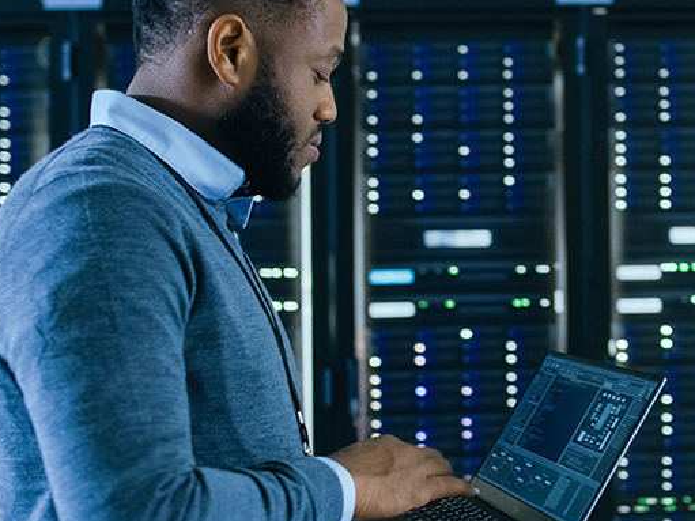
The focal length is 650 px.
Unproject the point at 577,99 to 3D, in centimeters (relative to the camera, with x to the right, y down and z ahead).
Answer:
(65, -45, 186)

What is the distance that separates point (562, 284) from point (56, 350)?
1.62 meters

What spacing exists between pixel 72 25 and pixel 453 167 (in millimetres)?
1148

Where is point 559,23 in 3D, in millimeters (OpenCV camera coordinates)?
(607, -678, 1886)

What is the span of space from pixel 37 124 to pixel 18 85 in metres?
0.12

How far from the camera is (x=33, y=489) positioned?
1.99ft

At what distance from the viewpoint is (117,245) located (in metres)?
0.53

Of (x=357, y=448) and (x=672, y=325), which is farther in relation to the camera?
(x=672, y=325)

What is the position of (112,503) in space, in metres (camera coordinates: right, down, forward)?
(-0.18, 0.18, 0.48)

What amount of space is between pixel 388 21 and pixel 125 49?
29.8 inches

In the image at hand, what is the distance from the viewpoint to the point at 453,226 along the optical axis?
1.90 meters

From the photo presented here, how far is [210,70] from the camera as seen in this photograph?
0.74 metres

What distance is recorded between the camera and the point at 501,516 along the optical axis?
95 centimetres

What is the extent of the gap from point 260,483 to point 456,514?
1.62 ft

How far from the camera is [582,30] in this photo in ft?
6.09

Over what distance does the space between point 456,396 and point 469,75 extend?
0.94 metres

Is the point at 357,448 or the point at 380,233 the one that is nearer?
the point at 357,448

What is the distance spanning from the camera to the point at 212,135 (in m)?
0.76

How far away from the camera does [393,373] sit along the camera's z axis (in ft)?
6.18

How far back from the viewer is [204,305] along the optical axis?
0.63 metres
